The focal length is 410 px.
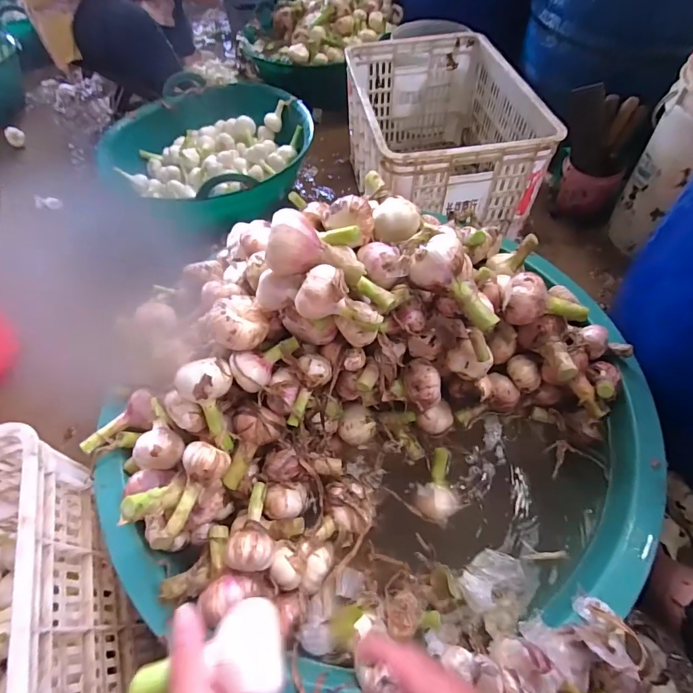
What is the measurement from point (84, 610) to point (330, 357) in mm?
400

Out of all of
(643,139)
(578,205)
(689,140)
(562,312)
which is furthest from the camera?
(578,205)

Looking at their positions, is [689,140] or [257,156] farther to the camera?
[257,156]

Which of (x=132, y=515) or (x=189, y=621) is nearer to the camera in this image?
(x=189, y=621)

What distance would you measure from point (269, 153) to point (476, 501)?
1.014m

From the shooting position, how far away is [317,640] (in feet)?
1.461

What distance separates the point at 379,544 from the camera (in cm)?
51.3

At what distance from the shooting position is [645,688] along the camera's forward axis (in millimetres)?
534

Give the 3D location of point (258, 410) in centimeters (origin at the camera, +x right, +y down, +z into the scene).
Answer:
(-10.0, 7.3, 46.2)

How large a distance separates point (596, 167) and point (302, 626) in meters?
1.157

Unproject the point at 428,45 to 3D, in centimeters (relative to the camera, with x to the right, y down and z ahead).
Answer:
(22.2, -81.8, 110.3)

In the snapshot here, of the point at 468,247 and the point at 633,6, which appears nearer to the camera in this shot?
the point at 468,247

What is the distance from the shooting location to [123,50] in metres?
1.275

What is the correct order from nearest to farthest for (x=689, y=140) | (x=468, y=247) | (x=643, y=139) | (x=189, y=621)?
(x=189, y=621) < (x=468, y=247) < (x=689, y=140) < (x=643, y=139)

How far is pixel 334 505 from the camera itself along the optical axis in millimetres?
515

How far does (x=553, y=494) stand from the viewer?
0.578 metres

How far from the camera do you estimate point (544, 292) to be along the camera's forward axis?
50.9 centimetres

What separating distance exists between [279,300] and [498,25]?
1.393 meters

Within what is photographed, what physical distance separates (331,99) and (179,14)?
63.8cm

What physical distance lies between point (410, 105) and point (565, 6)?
0.425 meters

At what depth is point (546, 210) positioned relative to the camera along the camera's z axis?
119.2 cm

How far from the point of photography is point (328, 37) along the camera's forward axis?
1.323 meters

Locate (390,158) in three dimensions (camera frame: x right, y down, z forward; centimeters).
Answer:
(8.5, -35.8, 77.6)
